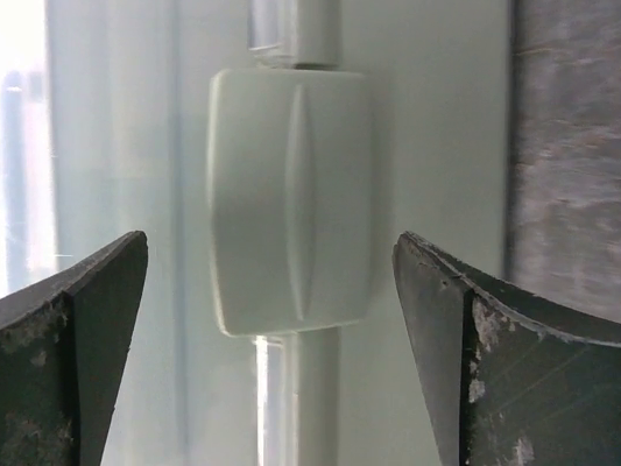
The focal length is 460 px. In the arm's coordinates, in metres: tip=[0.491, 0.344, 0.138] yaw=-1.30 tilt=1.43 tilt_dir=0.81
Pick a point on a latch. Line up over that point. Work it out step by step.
Latch: pixel (291, 200)
Going straight down, the gripper lands at: (562, 239)
Error right in the image ≈ -0.003 m
Error up in the image ≈ 0.013 m
Image right, in the arm's axes = (cos(yaw), sin(yaw)) = (cos(-1.30), sin(-1.30)) = (0.267, -0.964)
Image up, in the arm's axes = (-sin(yaw), cos(yaw)) = (0.964, 0.267)
Move = error right × image right + error up × image up = -0.003 × (0.267, -0.964) + 0.013 × (0.964, 0.267) = (0.012, 0.006) m
New position = tip + move = (0.491, 0.344) + (0.012, 0.006) = (0.503, 0.350) m
Length of the move = √(0.012² + 0.006²) = 0.013 m
Lined up to begin with (within 0.02 m)? 0.013 < 0.02, so yes
